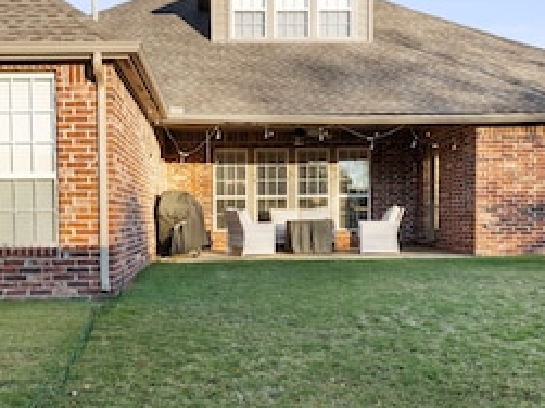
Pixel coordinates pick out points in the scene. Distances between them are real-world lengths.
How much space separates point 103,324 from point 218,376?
6.23 ft

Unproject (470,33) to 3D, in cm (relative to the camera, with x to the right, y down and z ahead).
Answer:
(442, -385, 1585)

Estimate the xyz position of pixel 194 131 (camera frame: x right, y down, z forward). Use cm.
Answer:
(-166, -149, 1366)

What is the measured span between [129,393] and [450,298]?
4138 mm

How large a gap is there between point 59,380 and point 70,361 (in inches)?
17.2

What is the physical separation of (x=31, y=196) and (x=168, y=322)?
8.28 feet

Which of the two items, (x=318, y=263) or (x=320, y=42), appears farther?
(x=320, y=42)

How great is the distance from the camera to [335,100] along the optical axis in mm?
12339

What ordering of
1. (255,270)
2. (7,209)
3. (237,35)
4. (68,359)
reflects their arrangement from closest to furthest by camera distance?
1. (68,359)
2. (7,209)
3. (255,270)
4. (237,35)

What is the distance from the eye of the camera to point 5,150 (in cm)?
703

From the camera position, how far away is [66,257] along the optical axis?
7048 mm

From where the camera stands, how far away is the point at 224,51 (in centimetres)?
1431

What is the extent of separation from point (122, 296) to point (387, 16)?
11654 mm

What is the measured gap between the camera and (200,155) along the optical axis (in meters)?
14.2

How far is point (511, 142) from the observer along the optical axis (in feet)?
40.2

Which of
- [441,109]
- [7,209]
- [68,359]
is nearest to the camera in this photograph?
[68,359]

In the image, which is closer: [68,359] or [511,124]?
[68,359]

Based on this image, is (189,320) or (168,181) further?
(168,181)

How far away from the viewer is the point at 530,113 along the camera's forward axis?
11.9m

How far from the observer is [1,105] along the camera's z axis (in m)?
7.01

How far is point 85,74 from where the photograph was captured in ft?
23.1

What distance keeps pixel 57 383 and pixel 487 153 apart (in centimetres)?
1000

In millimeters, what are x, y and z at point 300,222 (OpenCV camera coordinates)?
(497, 372, 12899)
